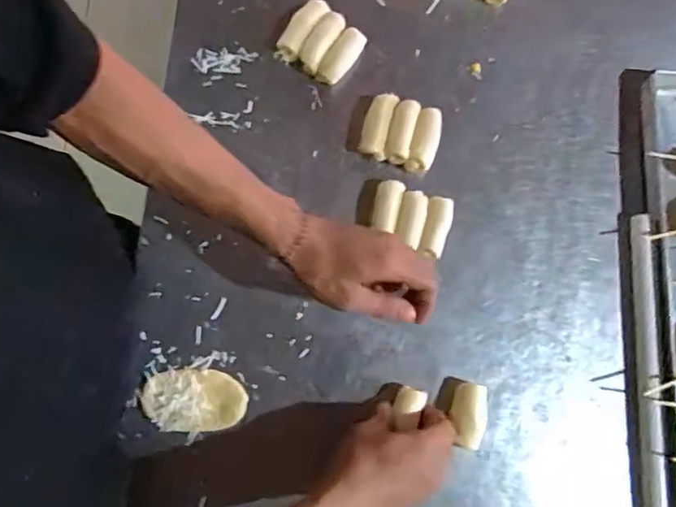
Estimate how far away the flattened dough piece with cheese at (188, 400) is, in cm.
54.5
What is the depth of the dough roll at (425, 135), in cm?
59.9
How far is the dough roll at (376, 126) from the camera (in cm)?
59.9
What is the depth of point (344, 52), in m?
0.599
